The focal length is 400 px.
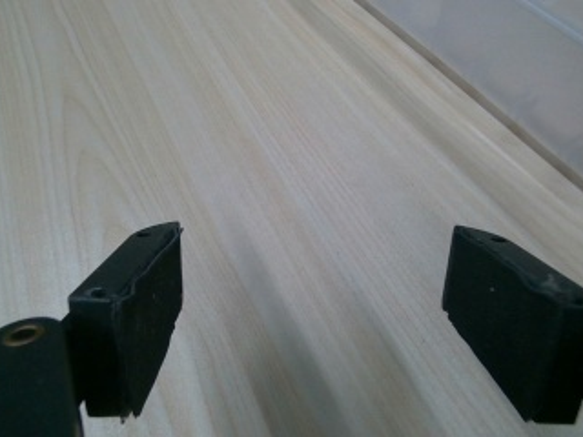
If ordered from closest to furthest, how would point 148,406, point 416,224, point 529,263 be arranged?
point 529,263
point 148,406
point 416,224

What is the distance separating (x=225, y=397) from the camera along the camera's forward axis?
4.90 inches

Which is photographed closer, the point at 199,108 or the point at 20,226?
the point at 20,226

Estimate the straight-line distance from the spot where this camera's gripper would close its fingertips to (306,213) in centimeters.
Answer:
4.3

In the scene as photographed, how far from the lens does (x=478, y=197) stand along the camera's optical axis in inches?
6.11

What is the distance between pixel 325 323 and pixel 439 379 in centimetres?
3.9

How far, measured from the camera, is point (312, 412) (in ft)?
0.398

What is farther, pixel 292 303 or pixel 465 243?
pixel 292 303

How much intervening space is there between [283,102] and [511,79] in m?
0.093

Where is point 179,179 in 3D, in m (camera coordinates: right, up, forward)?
(-0.048, 0.017, 0.167)

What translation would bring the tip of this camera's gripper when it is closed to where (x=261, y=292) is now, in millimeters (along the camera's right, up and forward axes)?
(-15, -20, 28)

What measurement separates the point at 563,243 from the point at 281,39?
0.158 m

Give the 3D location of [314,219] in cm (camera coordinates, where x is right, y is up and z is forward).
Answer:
(0.9, 0.0, 15.4)

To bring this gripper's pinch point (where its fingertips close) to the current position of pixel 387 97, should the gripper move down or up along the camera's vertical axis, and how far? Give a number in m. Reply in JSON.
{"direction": "up", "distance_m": 0.062}

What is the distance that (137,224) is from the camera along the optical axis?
15.7cm

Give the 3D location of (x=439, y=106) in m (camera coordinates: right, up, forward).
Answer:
(0.066, 0.050, 0.179)

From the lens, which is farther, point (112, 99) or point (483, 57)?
point (112, 99)

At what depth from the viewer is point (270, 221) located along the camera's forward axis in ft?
0.506

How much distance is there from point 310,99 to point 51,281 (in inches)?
5.26

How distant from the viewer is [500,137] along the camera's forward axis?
0.169 metres

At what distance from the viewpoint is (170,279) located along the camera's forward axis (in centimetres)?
8.4

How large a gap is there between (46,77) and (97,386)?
198mm

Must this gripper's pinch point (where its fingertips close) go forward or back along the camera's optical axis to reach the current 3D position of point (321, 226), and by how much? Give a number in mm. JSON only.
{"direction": "forward", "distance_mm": 40}

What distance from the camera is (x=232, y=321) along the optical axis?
13.6 centimetres

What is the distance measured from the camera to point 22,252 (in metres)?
0.153

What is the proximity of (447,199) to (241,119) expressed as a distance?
3.74 inches

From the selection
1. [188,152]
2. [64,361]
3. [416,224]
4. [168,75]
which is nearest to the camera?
[64,361]
